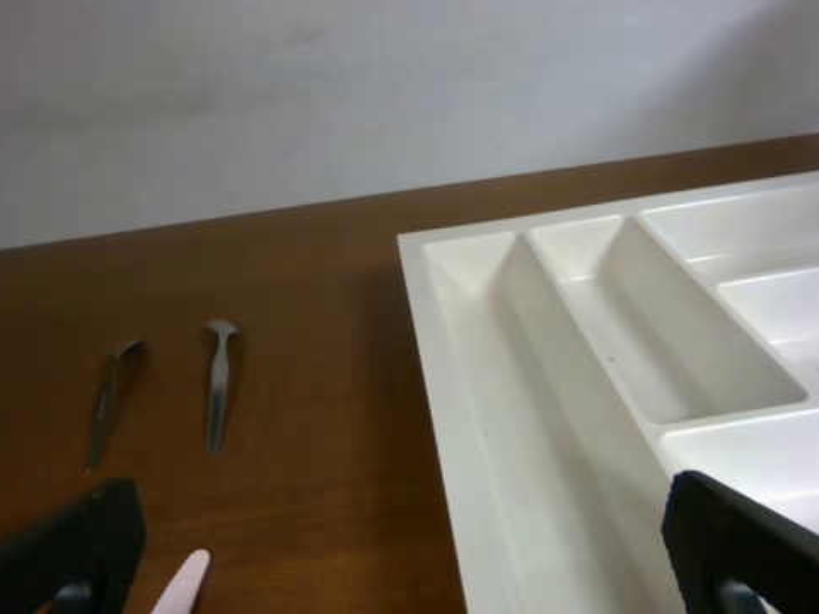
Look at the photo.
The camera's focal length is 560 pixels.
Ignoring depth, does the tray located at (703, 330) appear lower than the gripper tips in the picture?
No.

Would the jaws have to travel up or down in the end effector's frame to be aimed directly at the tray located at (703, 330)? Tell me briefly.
You'd move down.

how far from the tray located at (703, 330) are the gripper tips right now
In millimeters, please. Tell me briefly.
roughly 301 millimeters

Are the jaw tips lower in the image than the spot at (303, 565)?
No.

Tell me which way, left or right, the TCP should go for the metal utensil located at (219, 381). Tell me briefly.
left

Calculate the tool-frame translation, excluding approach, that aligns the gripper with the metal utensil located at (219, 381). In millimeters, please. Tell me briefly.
It's 128 millimeters to the left and 137 millimeters down.

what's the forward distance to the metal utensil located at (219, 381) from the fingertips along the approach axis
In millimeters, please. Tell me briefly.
245 millimeters.

